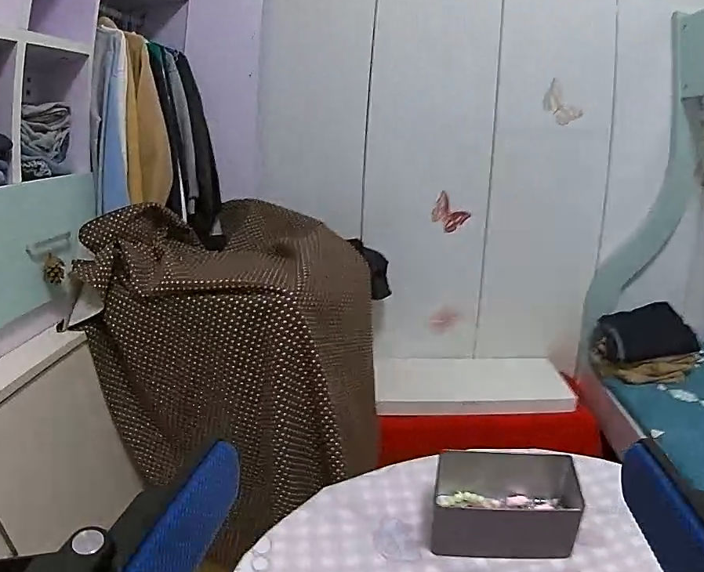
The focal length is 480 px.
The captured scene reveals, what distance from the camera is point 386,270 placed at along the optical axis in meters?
1.46

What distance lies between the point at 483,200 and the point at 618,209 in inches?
18.53

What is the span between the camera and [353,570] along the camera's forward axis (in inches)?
15.75

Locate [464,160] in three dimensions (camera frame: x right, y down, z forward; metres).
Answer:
(0.342, -0.395, 1.439)

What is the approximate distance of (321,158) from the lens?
1.48 metres

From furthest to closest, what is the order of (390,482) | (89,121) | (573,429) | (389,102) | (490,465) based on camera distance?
(389,102) > (573,429) > (89,121) > (390,482) > (490,465)

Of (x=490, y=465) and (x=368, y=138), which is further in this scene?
(x=368, y=138)

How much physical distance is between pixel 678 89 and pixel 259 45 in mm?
1392

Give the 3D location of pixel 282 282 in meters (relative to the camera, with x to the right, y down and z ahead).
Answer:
(-0.123, -0.007, 0.850)

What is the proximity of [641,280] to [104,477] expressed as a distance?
5.530 feet

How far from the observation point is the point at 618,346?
1.26m

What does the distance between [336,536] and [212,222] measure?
3.653 ft

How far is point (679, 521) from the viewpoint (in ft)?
0.23

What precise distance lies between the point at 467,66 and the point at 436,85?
0.384 ft

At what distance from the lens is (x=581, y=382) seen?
1.51 m

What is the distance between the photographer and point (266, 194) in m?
1.52

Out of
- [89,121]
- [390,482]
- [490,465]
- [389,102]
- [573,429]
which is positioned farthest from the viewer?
[389,102]

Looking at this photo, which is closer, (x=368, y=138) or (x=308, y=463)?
(x=308, y=463)

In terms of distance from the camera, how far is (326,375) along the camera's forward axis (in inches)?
33.45

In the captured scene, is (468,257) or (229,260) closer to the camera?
(229,260)

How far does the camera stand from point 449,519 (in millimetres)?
397

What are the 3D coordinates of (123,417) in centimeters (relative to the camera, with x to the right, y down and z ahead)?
(-49.7, 26.9, 92.2)

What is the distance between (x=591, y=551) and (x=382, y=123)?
4.300 ft
